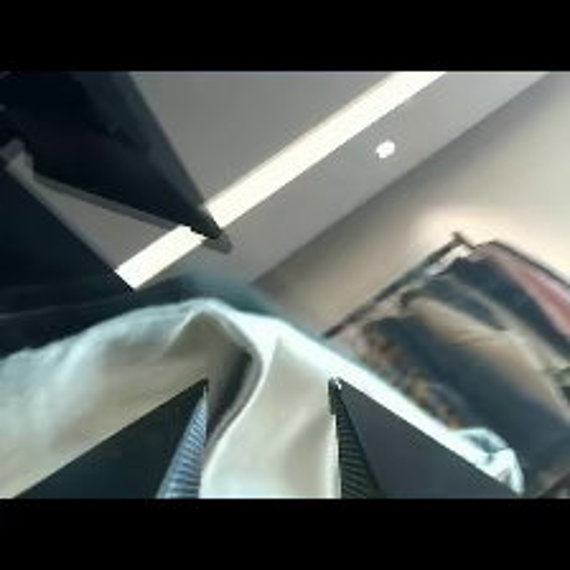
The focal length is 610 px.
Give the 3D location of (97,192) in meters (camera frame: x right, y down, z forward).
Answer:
(-0.033, -0.020, 0.121)

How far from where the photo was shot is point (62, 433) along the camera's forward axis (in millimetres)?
152

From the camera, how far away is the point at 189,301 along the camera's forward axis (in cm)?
15.2

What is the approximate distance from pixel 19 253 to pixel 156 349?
0.04 meters

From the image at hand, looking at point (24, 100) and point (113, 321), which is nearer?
point (24, 100)

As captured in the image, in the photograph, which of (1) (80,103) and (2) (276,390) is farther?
(2) (276,390)

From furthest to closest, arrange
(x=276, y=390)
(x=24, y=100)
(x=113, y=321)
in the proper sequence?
(x=276, y=390)
(x=113, y=321)
(x=24, y=100)

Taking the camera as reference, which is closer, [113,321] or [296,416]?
[113,321]

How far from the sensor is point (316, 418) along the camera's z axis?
9.31 inches

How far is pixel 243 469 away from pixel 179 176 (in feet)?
0.44

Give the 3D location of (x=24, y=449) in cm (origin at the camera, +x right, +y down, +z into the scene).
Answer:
(-5.8, 3.7, 14.6)

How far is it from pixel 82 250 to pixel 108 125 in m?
0.03

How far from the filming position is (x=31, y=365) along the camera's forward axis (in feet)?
0.43

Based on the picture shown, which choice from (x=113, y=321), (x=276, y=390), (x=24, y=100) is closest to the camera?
(x=24, y=100)

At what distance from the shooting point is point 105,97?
10.8 cm

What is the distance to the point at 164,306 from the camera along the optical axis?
15.0 cm

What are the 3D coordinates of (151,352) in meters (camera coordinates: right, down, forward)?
(-0.028, 0.014, 0.152)

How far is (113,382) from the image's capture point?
152mm

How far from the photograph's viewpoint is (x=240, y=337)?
162 millimetres

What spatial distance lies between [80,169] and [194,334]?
0.06 m

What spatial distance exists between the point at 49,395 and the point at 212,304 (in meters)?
0.04

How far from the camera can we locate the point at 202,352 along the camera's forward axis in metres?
0.16
